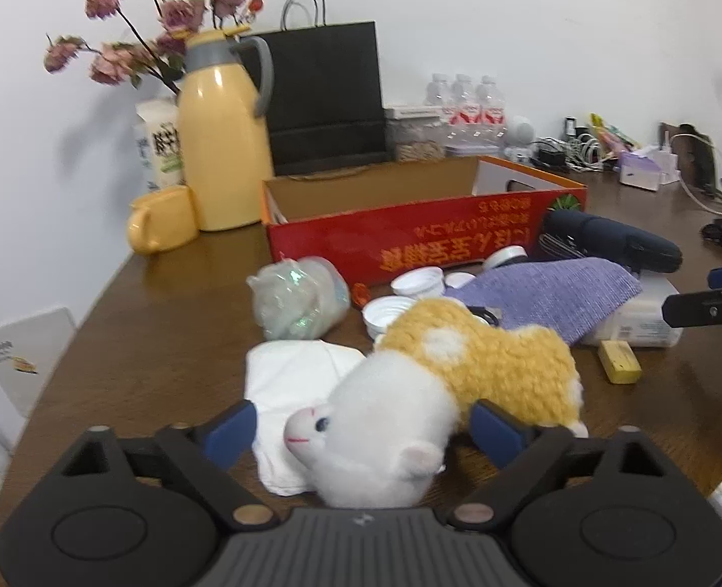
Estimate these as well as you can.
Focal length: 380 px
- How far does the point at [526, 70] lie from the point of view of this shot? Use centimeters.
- Looks like 77.1 cm.
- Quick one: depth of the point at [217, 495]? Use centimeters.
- Its depth is about 6.3 cm.
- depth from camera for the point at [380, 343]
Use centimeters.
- Its depth is about 17.5 cm.
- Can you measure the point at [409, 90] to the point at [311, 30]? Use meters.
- 0.272 m
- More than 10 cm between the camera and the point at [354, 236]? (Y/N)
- Y
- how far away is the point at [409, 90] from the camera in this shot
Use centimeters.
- The camera is 74.9 cm from the point at [409, 90].
